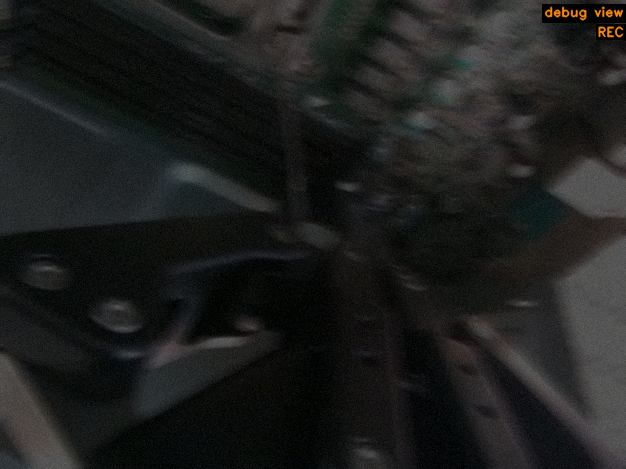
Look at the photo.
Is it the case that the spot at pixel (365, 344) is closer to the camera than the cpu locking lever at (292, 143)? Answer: yes
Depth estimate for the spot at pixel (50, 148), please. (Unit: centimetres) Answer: 19.2 centimetres.
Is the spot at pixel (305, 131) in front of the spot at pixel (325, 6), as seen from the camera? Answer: no
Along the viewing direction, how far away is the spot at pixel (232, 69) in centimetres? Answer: That's 18.9 centimetres.
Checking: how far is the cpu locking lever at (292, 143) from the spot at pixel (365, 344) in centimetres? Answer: Approximately 12.6 centimetres.
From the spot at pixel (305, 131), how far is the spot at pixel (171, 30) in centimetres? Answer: Estimated: 6.2 centimetres.
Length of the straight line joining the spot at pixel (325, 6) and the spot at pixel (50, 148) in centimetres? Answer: About 11.7 centimetres apart.
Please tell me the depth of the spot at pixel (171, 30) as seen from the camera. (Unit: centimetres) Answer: I'd say 18.2 centimetres.
